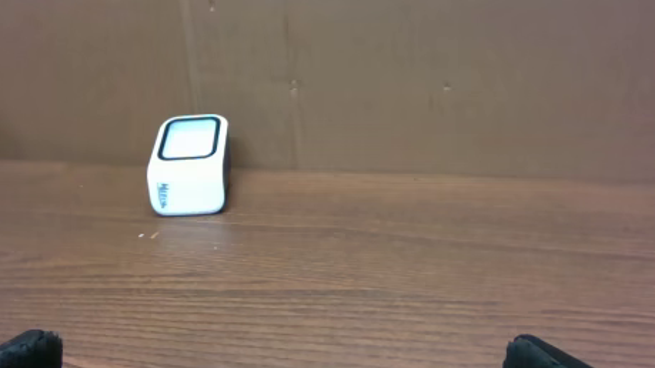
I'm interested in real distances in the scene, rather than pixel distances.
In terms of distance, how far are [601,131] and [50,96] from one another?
77.0 centimetres

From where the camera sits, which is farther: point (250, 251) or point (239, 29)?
point (239, 29)

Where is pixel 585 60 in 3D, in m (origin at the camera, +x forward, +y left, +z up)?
(0.538, -0.284, 0.136)

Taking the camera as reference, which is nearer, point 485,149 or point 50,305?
point 50,305

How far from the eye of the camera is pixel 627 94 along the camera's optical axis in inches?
21.50

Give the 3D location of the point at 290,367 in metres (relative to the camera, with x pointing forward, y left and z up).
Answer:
(0.331, 0.027, -0.132)

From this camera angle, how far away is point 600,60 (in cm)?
53.6

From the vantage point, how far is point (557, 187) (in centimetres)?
58.5

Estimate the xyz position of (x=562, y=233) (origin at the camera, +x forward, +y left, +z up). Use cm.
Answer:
(48.9, -23.6, -5.0)

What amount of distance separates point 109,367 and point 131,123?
443mm

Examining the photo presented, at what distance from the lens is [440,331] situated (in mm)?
364

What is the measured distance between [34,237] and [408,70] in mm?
486

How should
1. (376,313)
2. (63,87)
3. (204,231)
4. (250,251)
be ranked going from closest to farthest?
1. (376,313)
2. (250,251)
3. (204,231)
4. (63,87)

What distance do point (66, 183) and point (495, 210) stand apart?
57.9 cm

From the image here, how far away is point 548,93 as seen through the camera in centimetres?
56.0

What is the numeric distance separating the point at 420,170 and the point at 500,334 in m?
0.300

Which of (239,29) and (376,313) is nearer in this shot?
(376,313)

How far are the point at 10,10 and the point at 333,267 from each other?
616 mm

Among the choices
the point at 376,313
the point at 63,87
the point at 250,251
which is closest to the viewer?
the point at 376,313

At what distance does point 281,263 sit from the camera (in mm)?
450

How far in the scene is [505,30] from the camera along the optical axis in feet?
1.769

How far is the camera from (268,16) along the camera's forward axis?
1.899 ft

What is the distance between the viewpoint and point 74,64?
0.660 m
